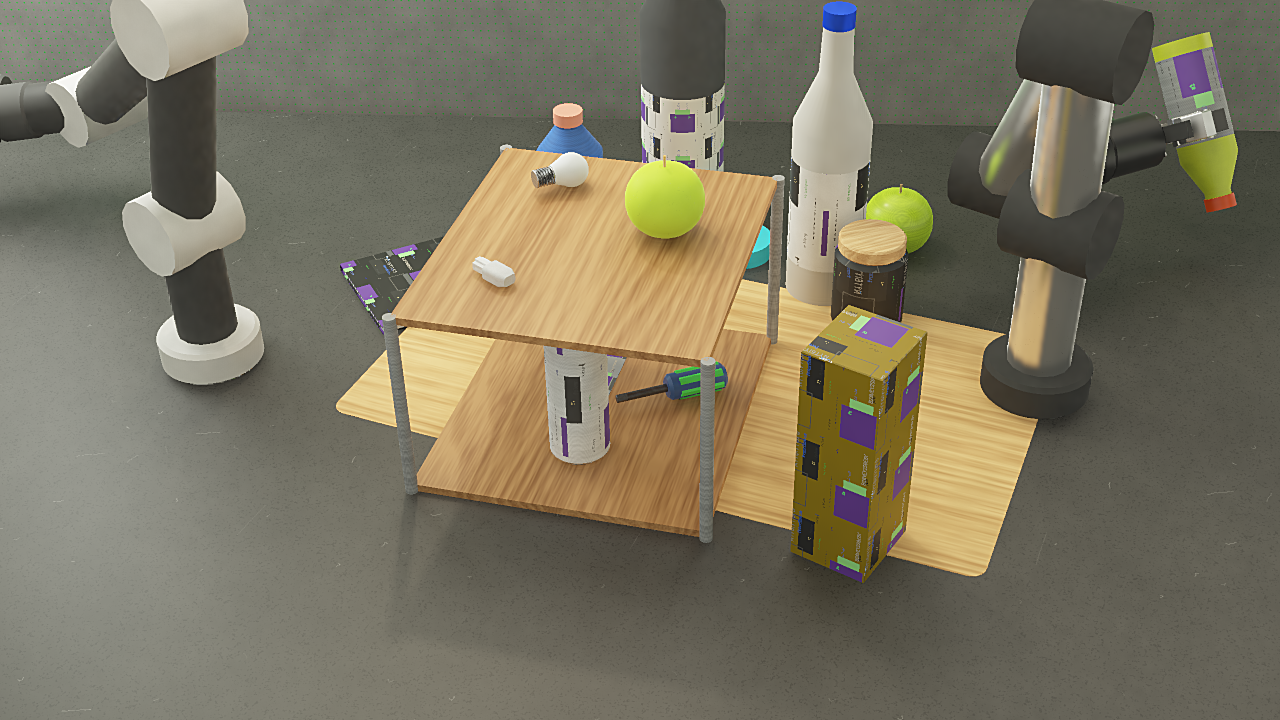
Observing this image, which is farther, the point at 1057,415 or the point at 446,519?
the point at 1057,415

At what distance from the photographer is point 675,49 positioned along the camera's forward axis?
61.88 inches

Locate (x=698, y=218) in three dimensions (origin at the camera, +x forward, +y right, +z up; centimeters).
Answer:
(131.8, 4.9, 11.9)

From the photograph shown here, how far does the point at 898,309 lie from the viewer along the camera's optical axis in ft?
4.961

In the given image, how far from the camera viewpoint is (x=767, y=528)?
130.3 cm

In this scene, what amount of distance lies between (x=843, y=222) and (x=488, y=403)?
0.386 meters

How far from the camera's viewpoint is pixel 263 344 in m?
1.517

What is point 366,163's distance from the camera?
1828mm

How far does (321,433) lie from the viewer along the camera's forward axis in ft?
4.648

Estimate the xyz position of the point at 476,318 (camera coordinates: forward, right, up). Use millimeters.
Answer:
(1240, -130, 33)

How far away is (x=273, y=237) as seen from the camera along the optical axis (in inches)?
66.78

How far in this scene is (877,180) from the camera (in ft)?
5.825

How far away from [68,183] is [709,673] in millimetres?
1044

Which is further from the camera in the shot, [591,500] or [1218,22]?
[1218,22]

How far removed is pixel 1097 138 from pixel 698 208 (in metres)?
0.328

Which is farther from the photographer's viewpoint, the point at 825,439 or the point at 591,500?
the point at 591,500

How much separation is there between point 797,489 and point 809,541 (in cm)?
5.0

